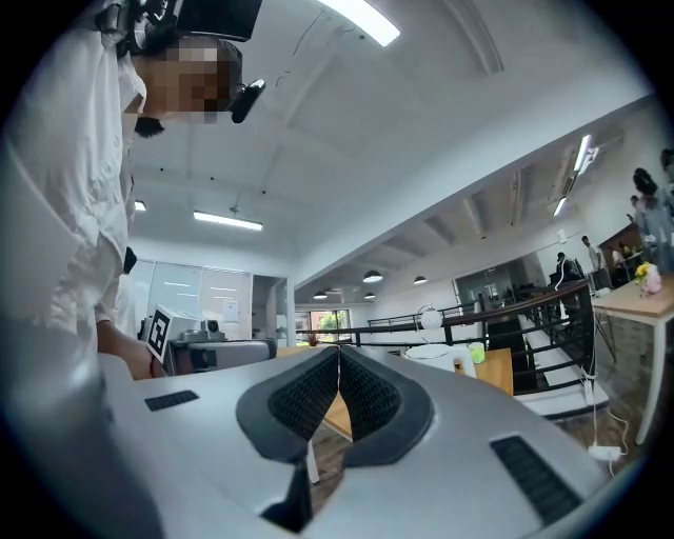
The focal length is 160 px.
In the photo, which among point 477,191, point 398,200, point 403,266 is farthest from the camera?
point 403,266

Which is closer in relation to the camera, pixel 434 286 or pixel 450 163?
pixel 450 163

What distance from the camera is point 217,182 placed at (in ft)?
8.335

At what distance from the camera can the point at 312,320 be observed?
20.118ft

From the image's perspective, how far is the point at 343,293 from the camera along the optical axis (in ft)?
21.868

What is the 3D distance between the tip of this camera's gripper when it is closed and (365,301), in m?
8.242

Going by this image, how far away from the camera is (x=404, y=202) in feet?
6.162

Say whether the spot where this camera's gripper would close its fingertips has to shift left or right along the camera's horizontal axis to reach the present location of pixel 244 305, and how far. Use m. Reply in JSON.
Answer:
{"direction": "left", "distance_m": 2.149}

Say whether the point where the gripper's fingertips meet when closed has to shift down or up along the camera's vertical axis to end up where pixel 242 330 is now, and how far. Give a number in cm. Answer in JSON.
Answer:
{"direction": "down", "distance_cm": 132.1}

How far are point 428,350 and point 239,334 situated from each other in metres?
3.803

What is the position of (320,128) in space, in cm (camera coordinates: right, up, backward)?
(-28.7, 229.0, -209.6)

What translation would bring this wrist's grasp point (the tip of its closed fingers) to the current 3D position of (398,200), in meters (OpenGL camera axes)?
(0.817, 0.972, -1.859)

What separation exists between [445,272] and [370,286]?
364.0 cm

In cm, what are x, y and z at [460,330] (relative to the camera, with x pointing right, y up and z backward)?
(500.4, -250.4, -532.4)

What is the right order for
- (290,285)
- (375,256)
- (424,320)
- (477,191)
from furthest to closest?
(375,256), (290,285), (477,191), (424,320)

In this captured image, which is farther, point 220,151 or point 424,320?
point 220,151

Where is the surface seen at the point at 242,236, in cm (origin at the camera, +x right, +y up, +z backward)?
(-248.7, 84.9, -373.9)

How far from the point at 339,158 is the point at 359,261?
407.7 cm

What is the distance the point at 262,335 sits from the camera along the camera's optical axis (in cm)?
485.7

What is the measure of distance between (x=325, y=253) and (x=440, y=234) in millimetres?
4540

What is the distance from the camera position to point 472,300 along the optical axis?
5417 millimetres

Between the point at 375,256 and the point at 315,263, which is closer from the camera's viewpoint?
the point at 315,263

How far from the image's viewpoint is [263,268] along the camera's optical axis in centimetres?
386.0

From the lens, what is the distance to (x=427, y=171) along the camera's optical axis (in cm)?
164.9

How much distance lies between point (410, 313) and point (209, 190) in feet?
26.109

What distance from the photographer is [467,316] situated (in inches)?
48.34

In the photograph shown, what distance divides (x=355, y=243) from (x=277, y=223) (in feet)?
8.557
